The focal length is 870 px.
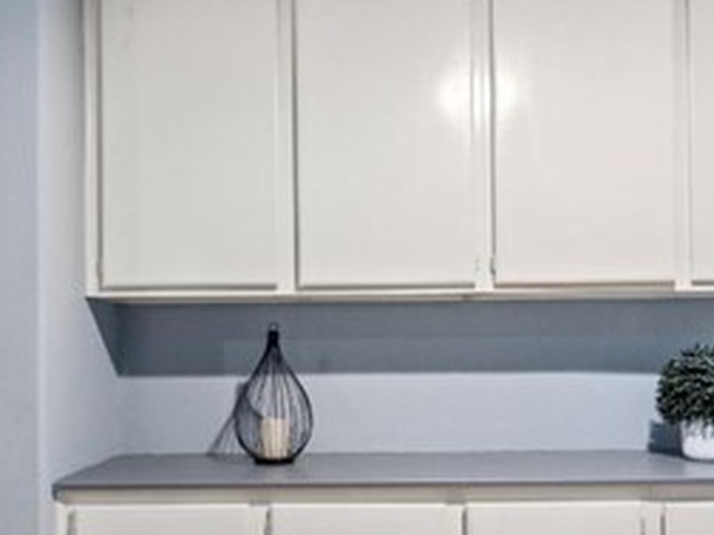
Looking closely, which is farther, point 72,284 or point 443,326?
point 443,326

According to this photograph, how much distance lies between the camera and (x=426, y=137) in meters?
2.46

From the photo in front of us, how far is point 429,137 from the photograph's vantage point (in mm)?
2455

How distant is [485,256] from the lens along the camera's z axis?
2431 millimetres

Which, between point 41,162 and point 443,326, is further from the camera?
point 443,326

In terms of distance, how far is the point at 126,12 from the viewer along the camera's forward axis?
97.7 inches

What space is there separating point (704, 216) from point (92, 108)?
68.1 inches

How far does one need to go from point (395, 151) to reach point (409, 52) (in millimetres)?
276

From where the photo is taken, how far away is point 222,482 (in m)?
2.14

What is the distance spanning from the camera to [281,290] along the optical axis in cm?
241

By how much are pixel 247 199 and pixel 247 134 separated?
18cm

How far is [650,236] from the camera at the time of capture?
2444 millimetres

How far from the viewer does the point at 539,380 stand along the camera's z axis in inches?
107

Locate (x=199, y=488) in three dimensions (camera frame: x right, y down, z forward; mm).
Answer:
(-394, 556, 2113)

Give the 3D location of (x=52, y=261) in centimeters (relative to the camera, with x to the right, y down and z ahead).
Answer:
(-77, -1, 219)

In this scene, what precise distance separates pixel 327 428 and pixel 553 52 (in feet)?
4.21

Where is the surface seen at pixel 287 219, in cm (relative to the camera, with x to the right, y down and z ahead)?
(-19, -13, 243)

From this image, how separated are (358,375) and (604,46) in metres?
1.18

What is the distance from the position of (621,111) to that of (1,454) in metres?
1.87

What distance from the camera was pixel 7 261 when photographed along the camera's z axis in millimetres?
2117
